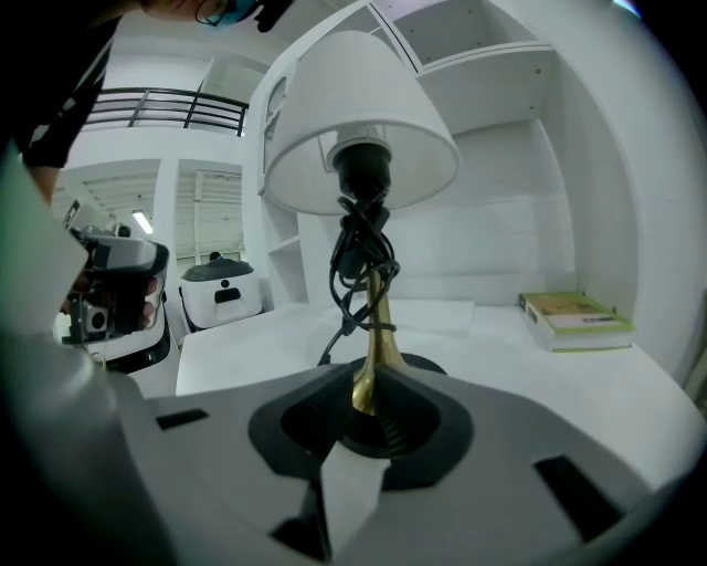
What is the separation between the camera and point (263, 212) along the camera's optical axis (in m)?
0.618

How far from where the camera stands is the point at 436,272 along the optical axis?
0.472 meters

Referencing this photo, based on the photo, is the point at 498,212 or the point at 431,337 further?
the point at 498,212

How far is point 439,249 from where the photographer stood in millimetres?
459

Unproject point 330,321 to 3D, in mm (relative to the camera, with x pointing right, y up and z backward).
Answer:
(-67, -108, -438)

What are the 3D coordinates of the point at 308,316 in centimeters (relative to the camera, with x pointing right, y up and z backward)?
(-14.5, -11.1, -49.9)

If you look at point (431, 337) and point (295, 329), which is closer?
point (431, 337)

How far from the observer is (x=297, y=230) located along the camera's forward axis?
73.3 cm

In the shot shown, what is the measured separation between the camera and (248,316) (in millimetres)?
1000

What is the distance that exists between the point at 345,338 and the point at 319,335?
7.0 centimetres

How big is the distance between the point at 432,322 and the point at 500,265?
0.831 ft

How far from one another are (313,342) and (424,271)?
0.378 metres

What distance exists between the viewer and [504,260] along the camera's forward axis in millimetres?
351

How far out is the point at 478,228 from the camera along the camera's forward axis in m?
0.381

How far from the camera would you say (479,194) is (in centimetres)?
36.0

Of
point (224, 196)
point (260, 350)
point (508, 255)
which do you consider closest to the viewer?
point (260, 350)

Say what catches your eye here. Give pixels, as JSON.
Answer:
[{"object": "black cord", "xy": [360, 254]}, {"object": "thin brass stem", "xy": [371, 342]}]

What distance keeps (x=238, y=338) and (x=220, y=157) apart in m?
2.270
